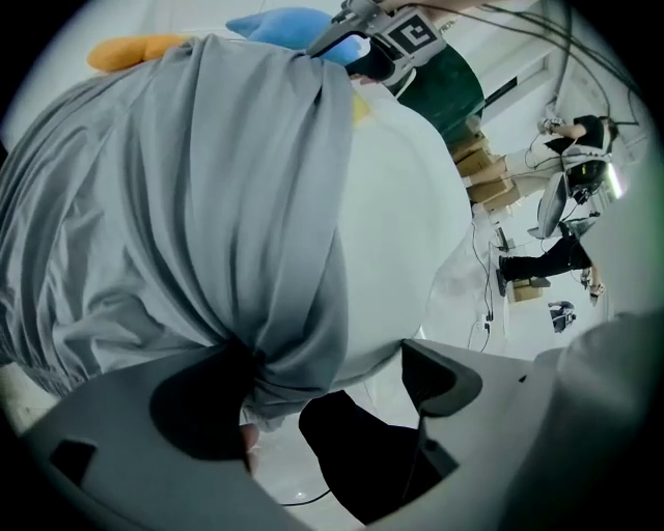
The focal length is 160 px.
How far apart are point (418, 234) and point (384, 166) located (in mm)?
76

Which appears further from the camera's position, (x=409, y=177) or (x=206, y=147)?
(x=409, y=177)

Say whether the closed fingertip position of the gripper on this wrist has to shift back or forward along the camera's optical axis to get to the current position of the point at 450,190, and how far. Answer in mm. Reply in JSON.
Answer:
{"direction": "forward", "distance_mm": 73}

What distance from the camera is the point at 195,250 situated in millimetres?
72

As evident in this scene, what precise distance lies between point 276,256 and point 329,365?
6.8 centimetres

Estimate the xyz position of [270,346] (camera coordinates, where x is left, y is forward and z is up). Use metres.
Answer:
(0.032, 0.076, -0.044)

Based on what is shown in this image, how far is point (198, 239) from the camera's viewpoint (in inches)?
2.83

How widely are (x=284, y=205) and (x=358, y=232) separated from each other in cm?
5.6

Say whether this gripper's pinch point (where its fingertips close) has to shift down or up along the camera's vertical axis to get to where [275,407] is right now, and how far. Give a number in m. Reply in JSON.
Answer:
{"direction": "down", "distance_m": 0.036}

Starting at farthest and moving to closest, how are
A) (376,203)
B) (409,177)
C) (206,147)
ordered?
(409,177), (376,203), (206,147)

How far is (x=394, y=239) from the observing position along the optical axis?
0.127m

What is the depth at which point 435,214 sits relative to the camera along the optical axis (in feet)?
0.518

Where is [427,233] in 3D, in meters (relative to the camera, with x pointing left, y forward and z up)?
(-0.103, 0.148, 0.034)

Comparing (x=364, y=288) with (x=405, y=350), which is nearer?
(x=405, y=350)

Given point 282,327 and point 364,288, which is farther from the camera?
point 364,288

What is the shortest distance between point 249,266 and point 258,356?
0.164 feet

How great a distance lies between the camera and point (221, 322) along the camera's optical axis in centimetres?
7.4

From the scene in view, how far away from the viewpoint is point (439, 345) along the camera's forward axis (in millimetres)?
63

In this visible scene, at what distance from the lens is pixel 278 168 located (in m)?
0.079

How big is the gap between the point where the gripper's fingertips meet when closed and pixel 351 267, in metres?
0.053

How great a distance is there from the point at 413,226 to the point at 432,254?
3.8 cm

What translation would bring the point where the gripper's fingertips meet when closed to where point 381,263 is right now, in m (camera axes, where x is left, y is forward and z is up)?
(-0.031, 0.008, 0.055)

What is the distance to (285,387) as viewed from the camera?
0.252 ft

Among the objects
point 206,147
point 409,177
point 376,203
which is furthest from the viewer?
point 409,177

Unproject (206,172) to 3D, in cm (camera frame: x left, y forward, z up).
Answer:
(7.3, 7.0, 5.6)

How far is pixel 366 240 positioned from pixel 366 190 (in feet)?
0.143

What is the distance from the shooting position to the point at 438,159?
0.610 ft
